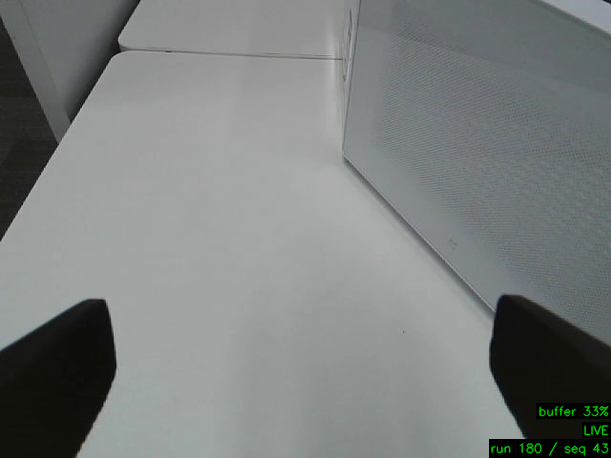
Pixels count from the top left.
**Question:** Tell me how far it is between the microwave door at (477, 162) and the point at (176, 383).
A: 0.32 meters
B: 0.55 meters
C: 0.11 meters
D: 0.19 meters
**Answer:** A

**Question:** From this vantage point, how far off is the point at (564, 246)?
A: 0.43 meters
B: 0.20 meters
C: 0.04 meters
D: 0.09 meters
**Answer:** A

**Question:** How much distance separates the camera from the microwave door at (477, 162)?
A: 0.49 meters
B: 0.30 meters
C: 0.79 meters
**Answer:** A

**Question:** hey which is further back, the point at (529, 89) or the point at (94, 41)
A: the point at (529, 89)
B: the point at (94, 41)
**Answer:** B

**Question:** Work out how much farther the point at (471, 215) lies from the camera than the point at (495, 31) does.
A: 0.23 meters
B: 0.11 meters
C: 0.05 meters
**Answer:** B

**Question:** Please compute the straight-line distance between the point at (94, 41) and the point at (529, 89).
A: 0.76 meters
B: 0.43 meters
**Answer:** A

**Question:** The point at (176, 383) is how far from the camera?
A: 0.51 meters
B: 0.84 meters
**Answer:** A

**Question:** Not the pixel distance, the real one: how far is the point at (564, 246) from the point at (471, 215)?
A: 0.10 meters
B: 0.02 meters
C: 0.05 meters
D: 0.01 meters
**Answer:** A

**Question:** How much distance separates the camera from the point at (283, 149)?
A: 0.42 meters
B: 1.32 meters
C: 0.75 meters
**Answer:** C

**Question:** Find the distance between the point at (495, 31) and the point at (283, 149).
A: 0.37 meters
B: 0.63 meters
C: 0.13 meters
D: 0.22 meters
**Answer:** A

